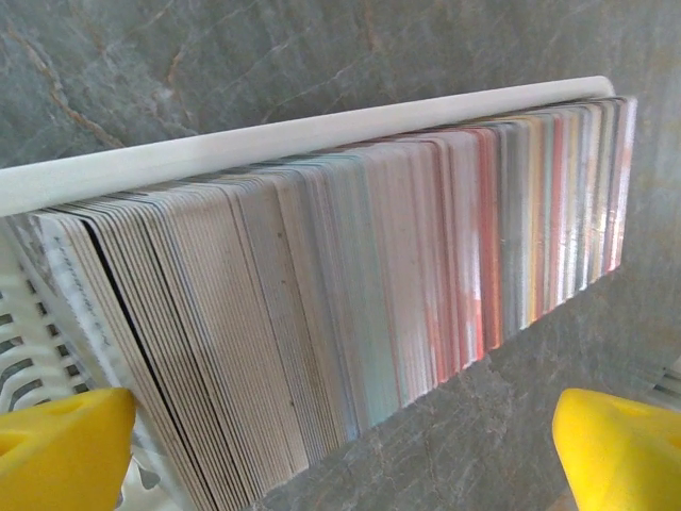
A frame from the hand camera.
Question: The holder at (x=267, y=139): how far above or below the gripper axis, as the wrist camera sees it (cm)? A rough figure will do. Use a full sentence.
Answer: Aligning the fingers with the holder at (x=267, y=139), as seen in the wrist camera, takes a vertical move of 5 cm up.

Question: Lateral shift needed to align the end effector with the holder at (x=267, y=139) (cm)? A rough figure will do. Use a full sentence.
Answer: The lateral shift required before the jaws line up with the holder at (x=267, y=139) is 2 cm left.

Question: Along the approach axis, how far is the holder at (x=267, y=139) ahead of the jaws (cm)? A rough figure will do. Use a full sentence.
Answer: The remaining forward travel before the fingers are even with the holder at (x=267, y=139) is 4 cm.

